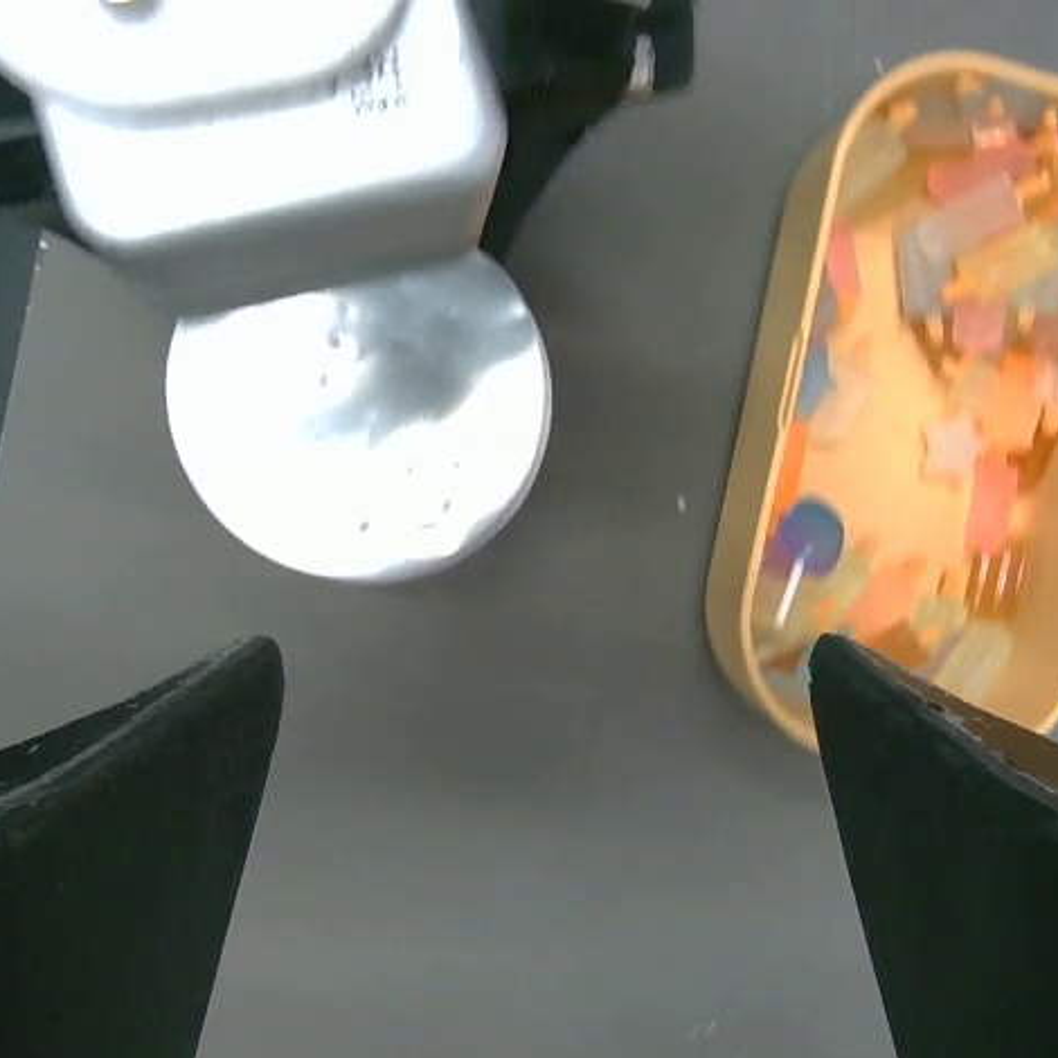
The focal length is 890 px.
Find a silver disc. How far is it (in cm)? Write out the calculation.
Pixel: (359, 426)
Opposite edges: (187, 474), (547, 391)
Apparent size = √((547 − 187)² + (474 − 391)²) = 369 px
Actual size ≈ 7.9 cm
Distance = focal length × actual size / apparent size = 890 × 7.9 / 369 = 19.1 cm
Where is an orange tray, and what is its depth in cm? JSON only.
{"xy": [980, 235], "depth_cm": 25.4}
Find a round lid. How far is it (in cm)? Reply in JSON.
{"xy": [100, 55], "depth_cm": 7.7}
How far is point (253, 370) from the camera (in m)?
0.187
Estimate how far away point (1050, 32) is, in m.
0.278
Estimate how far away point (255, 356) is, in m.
0.186
